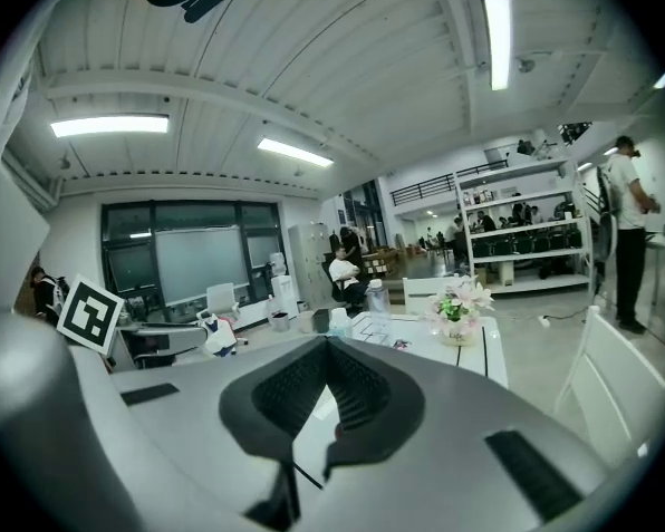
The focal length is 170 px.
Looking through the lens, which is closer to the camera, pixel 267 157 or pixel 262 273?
pixel 267 157

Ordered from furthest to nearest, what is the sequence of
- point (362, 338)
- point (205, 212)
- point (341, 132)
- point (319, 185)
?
point (319, 185) → point (205, 212) → point (341, 132) → point (362, 338)

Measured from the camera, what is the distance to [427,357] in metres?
0.41

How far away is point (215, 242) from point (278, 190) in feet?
5.77

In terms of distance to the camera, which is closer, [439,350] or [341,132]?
[439,350]

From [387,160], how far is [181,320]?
4.97m

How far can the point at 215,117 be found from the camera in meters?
1.26

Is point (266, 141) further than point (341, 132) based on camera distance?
No

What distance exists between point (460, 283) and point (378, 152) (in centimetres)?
331.2

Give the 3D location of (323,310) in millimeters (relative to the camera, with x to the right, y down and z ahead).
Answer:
(-143, 683, 2528)

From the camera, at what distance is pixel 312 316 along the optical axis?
2.39 meters

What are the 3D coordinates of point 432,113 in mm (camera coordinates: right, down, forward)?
(1481, -2210, 1689)

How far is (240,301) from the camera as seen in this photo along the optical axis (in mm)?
3191

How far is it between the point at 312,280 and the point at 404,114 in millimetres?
3389

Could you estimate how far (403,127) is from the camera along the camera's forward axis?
2.08 meters

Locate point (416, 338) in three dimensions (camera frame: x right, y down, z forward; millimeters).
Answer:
(288, 251, 524)

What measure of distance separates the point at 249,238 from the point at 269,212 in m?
0.89

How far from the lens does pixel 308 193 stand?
4134 millimetres

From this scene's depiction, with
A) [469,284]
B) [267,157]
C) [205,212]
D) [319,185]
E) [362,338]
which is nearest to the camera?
[469,284]

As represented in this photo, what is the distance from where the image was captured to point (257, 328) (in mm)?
2860

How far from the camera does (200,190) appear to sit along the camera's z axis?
231.2 cm

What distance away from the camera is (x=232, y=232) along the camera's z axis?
3105 millimetres

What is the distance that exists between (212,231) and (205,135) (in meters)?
1.82
